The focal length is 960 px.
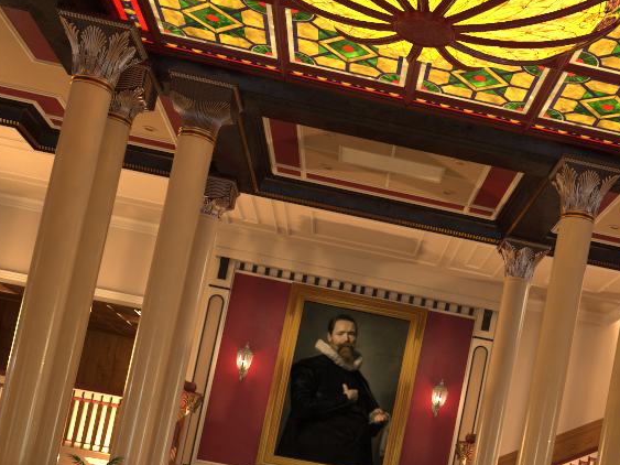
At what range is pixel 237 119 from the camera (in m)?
11.1

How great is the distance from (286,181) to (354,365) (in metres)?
5.07

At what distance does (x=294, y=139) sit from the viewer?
12.1 meters

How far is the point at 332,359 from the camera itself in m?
17.5

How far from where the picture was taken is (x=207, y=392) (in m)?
17.3

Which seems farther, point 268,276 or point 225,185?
point 268,276

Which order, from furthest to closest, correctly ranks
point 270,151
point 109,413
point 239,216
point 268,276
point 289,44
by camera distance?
point 109,413 > point 268,276 > point 239,216 > point 270,151 > point 289,44

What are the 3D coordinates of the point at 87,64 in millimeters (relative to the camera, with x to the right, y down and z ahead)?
(-1949, -1416, 9310)

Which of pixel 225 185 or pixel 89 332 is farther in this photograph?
pixel 89 332

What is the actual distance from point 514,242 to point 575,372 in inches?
230

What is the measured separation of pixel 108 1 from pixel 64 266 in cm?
246

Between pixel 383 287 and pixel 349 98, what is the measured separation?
299 inches

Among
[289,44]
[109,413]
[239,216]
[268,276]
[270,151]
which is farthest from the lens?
[109,413]

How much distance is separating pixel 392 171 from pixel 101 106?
13.9 feet

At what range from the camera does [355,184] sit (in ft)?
43.6

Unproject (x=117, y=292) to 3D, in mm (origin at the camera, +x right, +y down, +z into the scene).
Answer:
(-3442, 1129, 18062)

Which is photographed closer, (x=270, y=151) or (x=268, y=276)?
(x=270, y=151)

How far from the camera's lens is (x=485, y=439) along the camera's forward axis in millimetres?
12327

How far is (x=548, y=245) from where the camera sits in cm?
1280

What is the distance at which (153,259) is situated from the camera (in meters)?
9.79

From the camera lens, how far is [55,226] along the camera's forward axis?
8.95 meters

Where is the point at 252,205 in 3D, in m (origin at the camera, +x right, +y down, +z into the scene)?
(-0.89, -0.38, 15.71)

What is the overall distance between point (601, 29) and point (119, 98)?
4.76m
